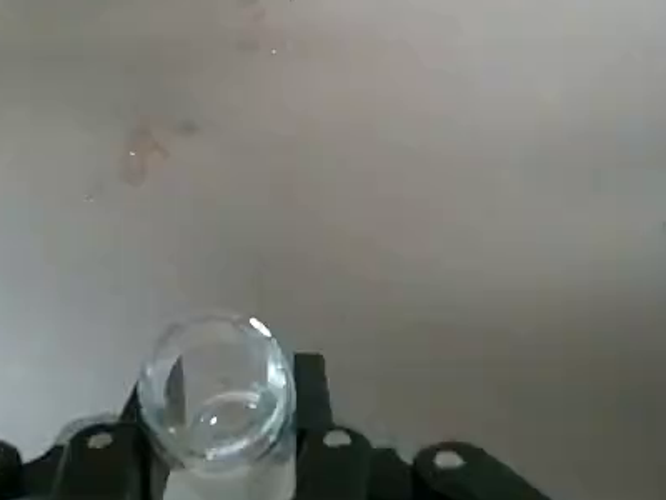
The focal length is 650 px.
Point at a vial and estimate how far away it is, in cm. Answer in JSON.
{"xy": [215, 389], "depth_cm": 13.0}
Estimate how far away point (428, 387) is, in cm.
30.7
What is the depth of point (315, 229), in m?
0.322
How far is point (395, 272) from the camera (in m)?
0.314
